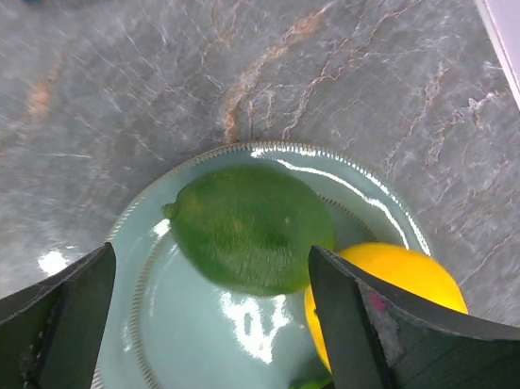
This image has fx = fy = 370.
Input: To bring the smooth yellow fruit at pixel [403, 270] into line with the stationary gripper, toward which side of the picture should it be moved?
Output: left
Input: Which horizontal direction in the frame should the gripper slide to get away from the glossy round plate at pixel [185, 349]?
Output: right
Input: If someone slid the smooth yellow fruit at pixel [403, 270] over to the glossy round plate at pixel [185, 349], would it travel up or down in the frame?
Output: down
